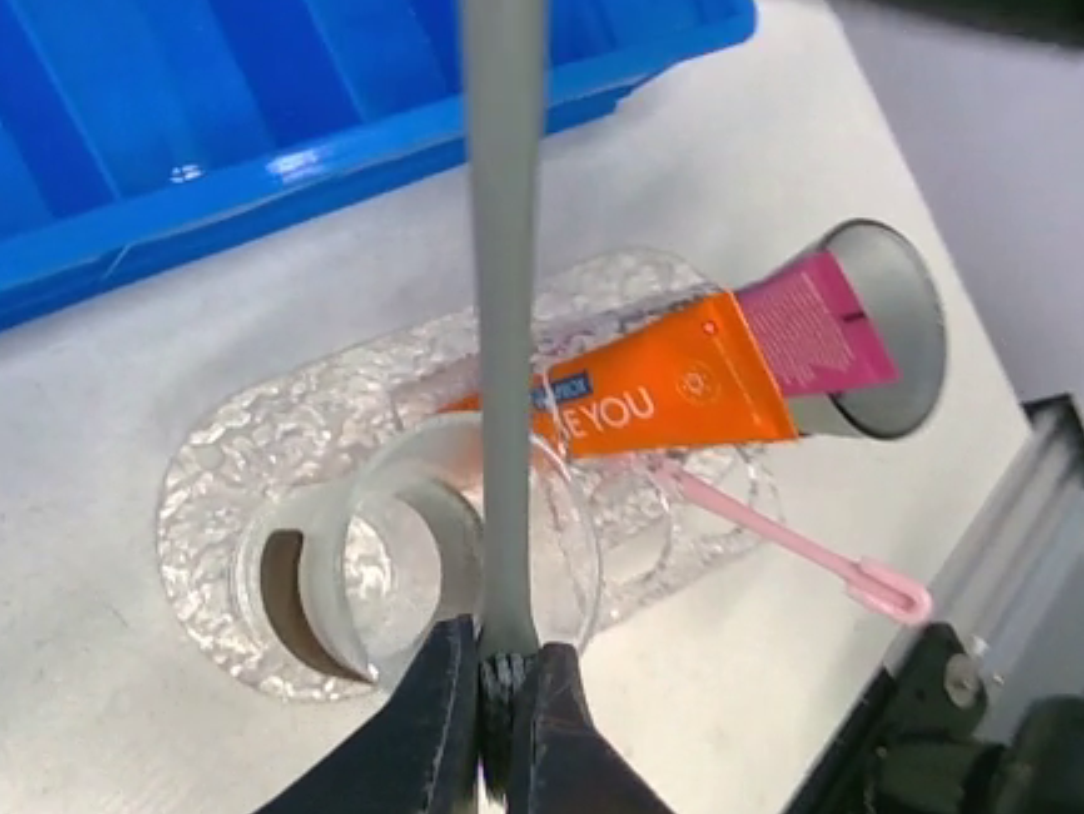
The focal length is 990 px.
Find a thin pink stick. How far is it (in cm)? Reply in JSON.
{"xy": [794, 542], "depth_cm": 35.3}
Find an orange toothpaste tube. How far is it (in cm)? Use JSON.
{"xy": [669, 394], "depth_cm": 28.2}
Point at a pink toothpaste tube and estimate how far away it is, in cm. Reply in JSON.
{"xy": [807, 319], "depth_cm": 29.7}
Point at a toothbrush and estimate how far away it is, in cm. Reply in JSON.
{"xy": [499, 309], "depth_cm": 12.8}
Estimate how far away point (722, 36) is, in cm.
36.1
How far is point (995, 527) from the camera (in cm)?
60.5
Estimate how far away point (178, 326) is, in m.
0.330
